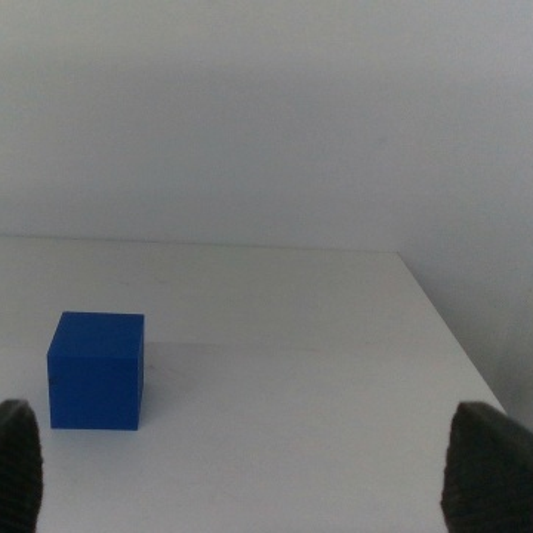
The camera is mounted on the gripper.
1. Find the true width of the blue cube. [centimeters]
Approximately 5.3cm.
